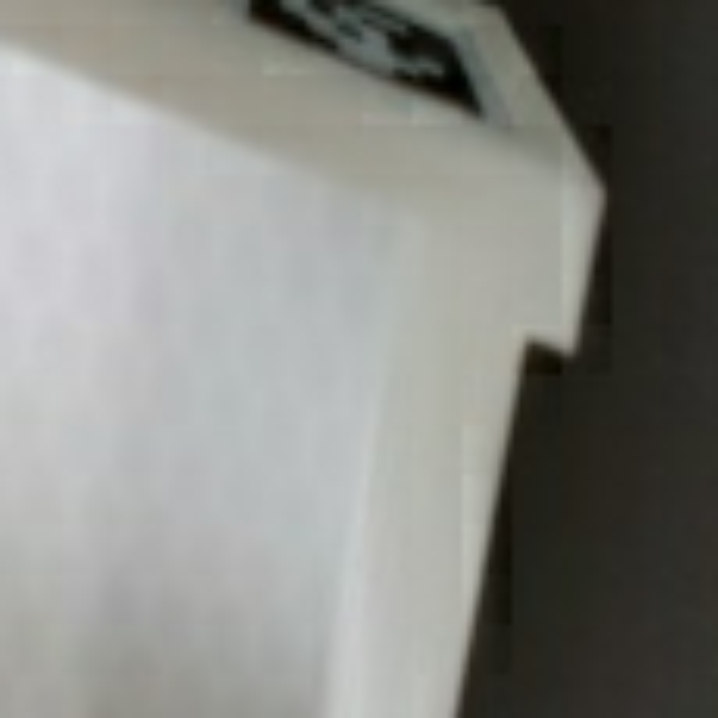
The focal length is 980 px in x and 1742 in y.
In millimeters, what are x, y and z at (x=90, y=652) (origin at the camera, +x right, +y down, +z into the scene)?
(-35, 21, 129)

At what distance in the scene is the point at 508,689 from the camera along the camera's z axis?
0.444 ft

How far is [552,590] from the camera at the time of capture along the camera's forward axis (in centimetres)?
13.3

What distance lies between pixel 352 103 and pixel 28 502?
6.8cm

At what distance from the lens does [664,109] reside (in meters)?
0.120

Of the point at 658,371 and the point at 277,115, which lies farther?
the point at 658,371

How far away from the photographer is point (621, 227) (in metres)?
0.123

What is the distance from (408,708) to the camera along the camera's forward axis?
0.085m

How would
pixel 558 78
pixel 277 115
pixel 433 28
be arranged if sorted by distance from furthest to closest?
pixel 558 78 > pixel 433 28 > pixel 277 115

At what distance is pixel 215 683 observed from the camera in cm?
13.0

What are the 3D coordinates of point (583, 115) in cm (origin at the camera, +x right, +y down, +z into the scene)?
(2.8, -1.7, 12.0)

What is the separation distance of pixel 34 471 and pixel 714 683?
0.092 meters

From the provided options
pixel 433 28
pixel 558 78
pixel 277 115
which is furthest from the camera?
pixel 558 78

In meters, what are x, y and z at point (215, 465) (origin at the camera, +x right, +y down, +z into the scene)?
(-0.018, 0.007, 0.124)

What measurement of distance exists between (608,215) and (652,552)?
1.09 inches

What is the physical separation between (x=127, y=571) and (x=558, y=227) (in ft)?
0.234

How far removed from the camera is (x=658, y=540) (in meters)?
0.132

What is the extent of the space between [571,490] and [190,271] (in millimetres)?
52

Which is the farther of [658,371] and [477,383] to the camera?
[658,371]

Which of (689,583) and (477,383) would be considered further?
(689,583)

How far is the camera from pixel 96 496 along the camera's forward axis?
4.88 inches

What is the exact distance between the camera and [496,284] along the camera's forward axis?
0.076 m
